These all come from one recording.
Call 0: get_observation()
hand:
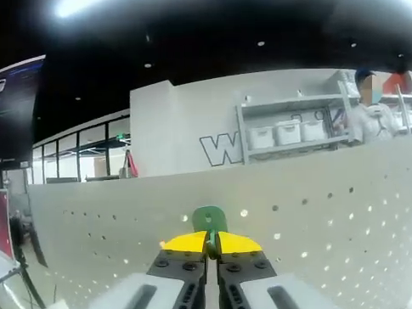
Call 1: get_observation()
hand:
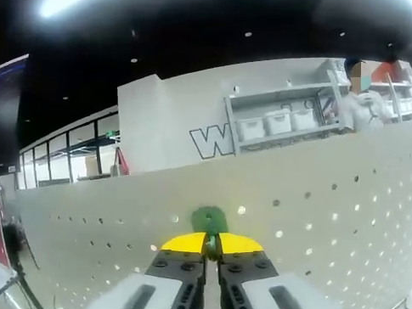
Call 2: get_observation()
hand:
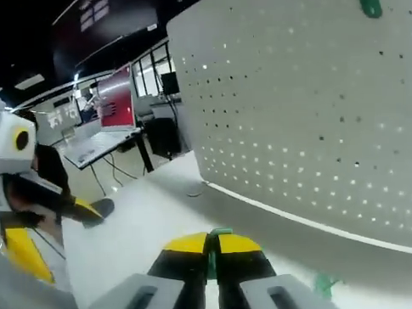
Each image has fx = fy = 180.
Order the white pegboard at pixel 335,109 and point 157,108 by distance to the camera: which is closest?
The white pegboard at pixel 335,109.
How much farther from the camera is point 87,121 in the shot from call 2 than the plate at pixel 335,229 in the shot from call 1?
3.91 m.
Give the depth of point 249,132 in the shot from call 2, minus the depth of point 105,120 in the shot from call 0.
-3.42 m.
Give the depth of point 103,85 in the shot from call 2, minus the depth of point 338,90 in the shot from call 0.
-1.36 m.
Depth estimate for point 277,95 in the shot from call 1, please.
2.16 m.
